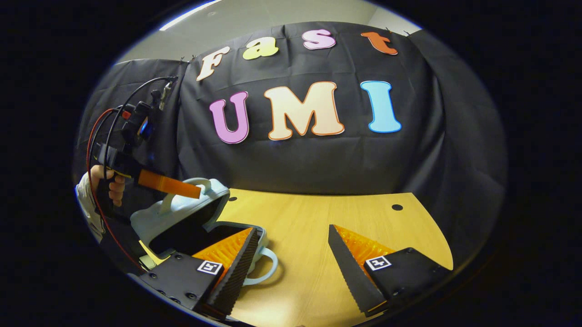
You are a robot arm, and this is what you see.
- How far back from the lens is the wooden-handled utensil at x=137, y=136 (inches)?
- No wooden-handled utensil in view, so I can't say.
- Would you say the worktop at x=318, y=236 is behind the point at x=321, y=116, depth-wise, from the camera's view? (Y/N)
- N
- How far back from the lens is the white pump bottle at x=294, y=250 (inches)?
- I don't see the white pump bottle anywhere in the frame.
